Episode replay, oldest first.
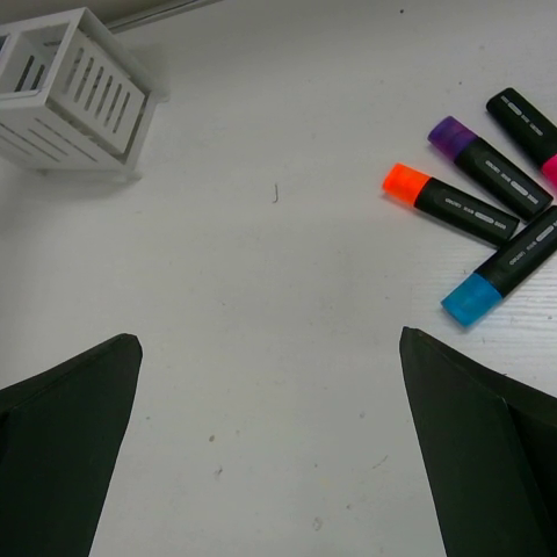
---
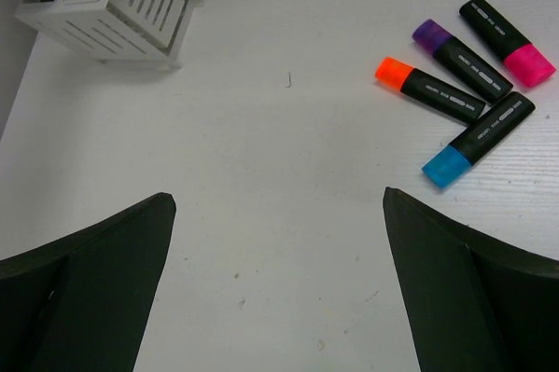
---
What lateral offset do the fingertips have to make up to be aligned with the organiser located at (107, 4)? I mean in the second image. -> Left: 19.7 cm
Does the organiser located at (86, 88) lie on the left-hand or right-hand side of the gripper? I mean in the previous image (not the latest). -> Left
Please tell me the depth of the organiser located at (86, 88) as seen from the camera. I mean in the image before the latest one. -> 43.8 cm
